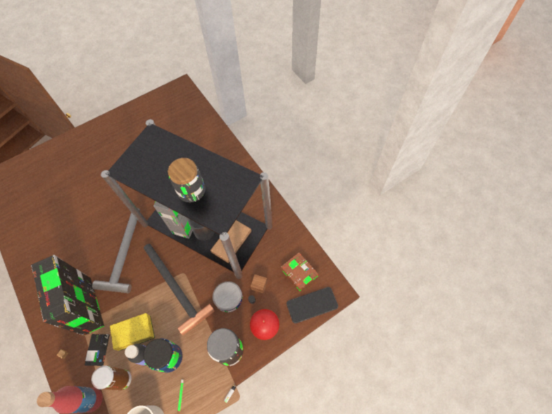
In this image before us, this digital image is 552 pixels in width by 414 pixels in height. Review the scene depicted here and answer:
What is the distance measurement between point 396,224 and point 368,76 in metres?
1.039

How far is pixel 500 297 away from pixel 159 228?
1.588m

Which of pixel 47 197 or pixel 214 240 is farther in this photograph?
pixel 47 197

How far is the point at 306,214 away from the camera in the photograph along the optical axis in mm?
2055

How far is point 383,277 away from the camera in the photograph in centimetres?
189.2

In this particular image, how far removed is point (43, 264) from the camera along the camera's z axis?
1007mm

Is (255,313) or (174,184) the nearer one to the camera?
(174,184)

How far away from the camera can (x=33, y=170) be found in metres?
1.396

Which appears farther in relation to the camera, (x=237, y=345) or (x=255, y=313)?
(x=255, y=313)

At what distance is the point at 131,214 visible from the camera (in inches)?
50.41

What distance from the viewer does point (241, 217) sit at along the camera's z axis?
4.209ft

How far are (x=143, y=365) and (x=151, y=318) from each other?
131mm

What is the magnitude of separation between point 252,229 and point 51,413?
1.263m

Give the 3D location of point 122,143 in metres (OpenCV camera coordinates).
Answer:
(-0.569, -0.233, 1.438)

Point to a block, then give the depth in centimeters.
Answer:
[258, 284], 115.0 centimeters

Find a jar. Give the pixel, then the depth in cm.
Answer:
[186,179], 87.2 cm

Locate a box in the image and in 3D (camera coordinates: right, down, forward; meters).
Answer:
[236,238], at (-0.126, 0.099, 1.229)

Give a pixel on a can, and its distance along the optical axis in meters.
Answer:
(111, 378), 0.957 meters

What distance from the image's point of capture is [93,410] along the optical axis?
1036 mm

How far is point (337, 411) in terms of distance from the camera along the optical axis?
164.0cm

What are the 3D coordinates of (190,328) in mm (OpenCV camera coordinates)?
(-246, 348, 1116)
